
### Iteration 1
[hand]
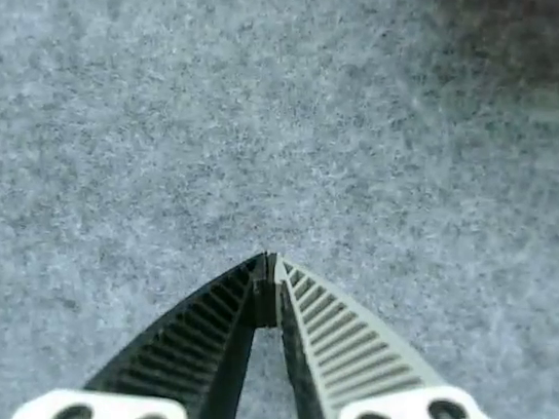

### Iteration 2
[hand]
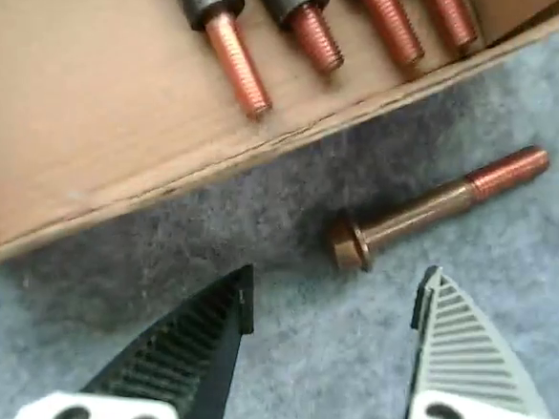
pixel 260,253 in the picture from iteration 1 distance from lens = 13 centimeters.
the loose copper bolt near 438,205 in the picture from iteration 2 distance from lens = 13 centimeters.
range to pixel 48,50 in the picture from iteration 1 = 13 centimeters.
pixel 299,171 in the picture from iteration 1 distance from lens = 12 centimeters.
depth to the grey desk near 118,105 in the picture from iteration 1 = 13 centimeters.
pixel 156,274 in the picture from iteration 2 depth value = 13 centimeters.
